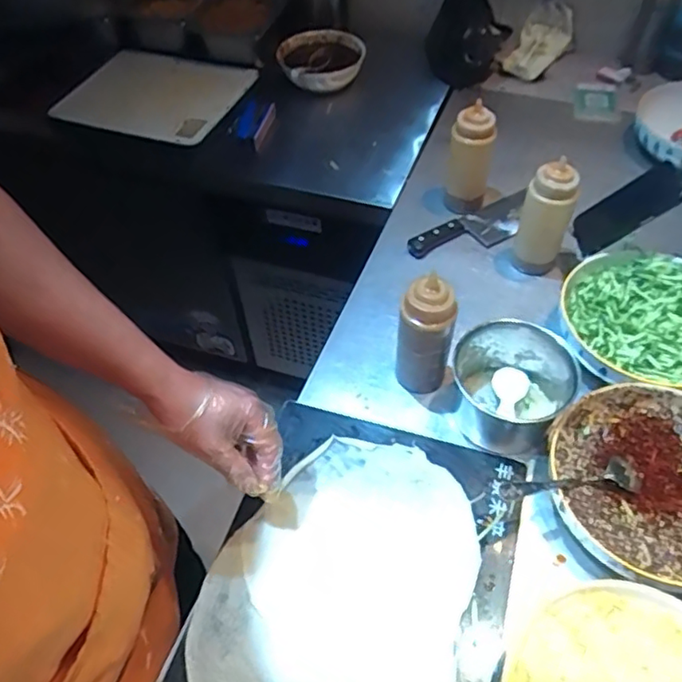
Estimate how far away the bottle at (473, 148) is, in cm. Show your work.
Opposite edges: (480, 98), (457, 213)
True span: about 18.2 cm
Apparent span = sqrt((480 - 457)^2 + (213 - 98)^2) = 117 px
Focal length: about 610 px
Depth = focal length * true span / apparent span = 610 * 18.2 / 117 = 94.9 cm
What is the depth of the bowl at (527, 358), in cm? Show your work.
Opposite edges: (516, 318), (516, 456)
True span: about 16.8 cm
Apparent span = 456 - 318 = 138 px
Depth = focal length * true span / apparent span = 610 * 16.8 / 138 = 74.3 cm
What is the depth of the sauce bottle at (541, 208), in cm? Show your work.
Opposite edges: (563, 155), (529, 274)
True span: about 17.5 cm
Apparent span = sqrt((563 - 529)^2 + (274 - 155)^2) = 124 px
Depth = focal length * true span / apparent span = 610 * 17.5 / 124 = 86.1 cm
